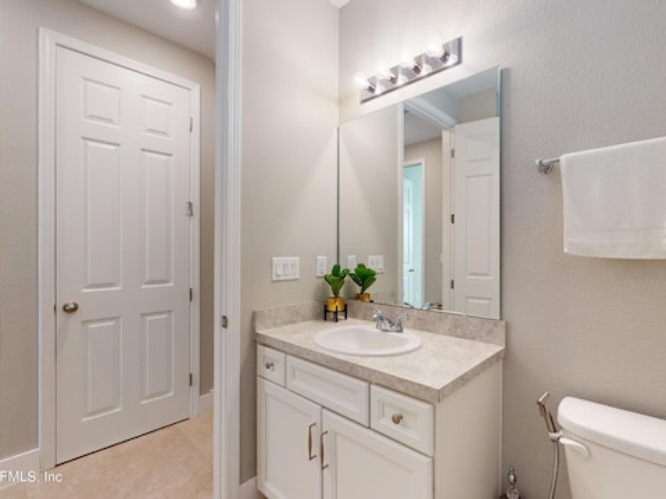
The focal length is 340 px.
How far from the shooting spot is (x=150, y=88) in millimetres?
2377

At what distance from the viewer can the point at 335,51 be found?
6.61 feet

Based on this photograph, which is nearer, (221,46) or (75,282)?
(221,46)

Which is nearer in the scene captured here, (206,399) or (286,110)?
(286,110)

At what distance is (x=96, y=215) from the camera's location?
2209mm

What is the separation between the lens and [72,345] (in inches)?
84.4

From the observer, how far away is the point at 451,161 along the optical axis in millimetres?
1489

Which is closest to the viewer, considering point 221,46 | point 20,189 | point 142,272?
point 221,46

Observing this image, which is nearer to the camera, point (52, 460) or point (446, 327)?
point (446, 327)

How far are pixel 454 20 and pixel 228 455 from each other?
7.27ft

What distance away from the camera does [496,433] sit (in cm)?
128

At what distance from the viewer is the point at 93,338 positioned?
2.21m

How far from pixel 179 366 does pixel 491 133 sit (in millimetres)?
2434

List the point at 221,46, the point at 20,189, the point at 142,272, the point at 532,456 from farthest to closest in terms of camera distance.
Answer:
the point at 142,272 > the point at 20,189 > the point at 221,46 > the point at 532,456

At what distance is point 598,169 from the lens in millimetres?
1006

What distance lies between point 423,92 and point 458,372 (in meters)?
1.29

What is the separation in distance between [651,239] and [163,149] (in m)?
2.62

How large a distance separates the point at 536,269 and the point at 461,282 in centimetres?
32

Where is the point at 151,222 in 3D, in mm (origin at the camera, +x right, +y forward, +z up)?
(-1144, 2395, 176)

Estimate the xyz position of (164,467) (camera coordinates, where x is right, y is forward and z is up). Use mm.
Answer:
(-907, 2032, -1208)

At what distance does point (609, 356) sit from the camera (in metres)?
1.04

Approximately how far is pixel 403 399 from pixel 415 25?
1.69m

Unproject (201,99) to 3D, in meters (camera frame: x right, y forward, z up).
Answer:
(-0.91, 2.58, 1.07)
